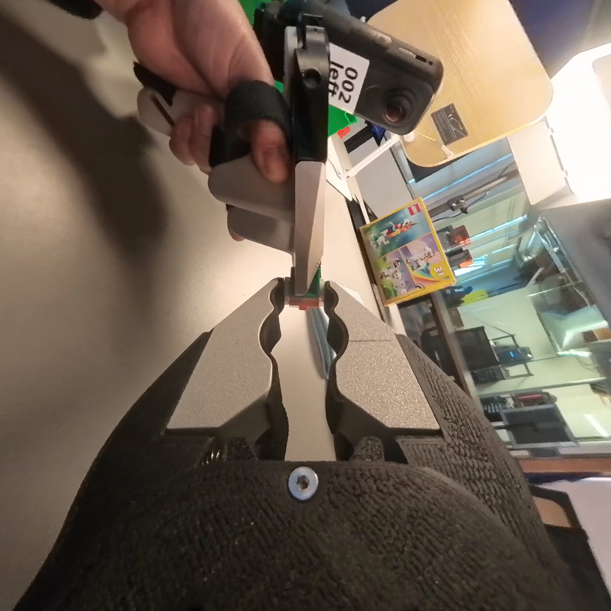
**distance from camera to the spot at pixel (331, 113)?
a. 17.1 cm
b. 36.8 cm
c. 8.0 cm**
b.

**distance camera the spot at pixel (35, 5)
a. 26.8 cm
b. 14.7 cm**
b.

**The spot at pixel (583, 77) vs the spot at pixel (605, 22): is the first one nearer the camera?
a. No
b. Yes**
b.

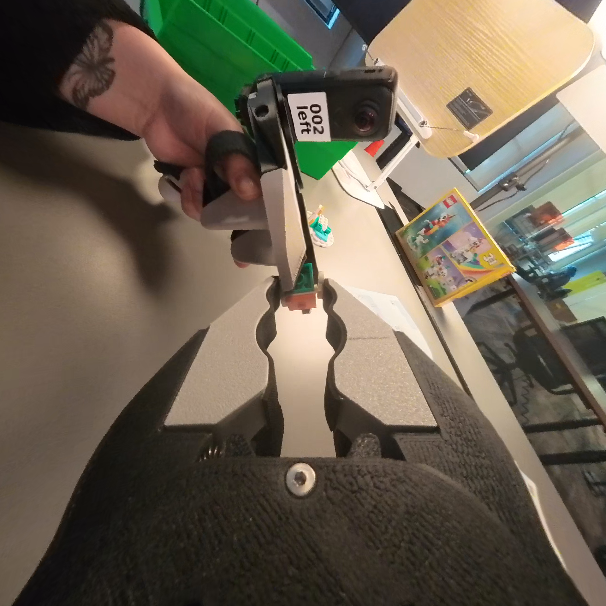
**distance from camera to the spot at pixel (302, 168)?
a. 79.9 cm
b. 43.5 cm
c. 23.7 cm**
b.

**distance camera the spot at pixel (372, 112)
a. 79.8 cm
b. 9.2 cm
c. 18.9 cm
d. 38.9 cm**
c.

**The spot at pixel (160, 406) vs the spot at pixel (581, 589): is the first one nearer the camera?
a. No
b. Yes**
b.

